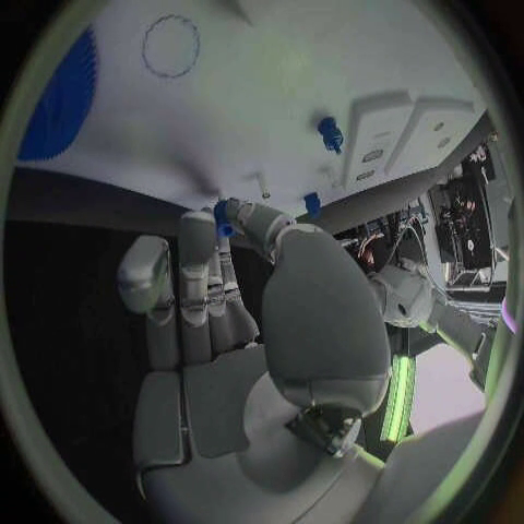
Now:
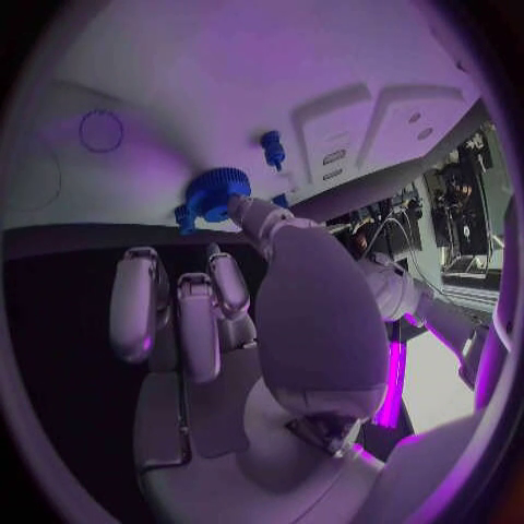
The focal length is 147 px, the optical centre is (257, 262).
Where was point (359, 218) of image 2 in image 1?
[367, 233]
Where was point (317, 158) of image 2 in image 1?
[359, 155]
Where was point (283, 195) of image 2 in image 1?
[315, 194]
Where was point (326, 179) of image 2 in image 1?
[359, 180]
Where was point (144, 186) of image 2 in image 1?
[190, 143]
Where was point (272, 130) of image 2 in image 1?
[330, 117]
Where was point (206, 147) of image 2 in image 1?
[272, 114]
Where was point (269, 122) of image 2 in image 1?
[332, 106]
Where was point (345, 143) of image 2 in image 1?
[385, 143]
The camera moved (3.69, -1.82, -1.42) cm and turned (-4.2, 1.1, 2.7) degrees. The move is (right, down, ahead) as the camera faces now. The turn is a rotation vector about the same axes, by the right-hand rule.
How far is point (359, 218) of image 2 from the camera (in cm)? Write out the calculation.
Match in image 1: (367, 233)
Lens distortion: too large to triangulate
Estimated depth ~ 109.8 cm
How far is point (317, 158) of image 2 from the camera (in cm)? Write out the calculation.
Match in image 1: (359, 155)
Lens distortion: too large to triangulate
Estimated depth ~ 11.9 cm
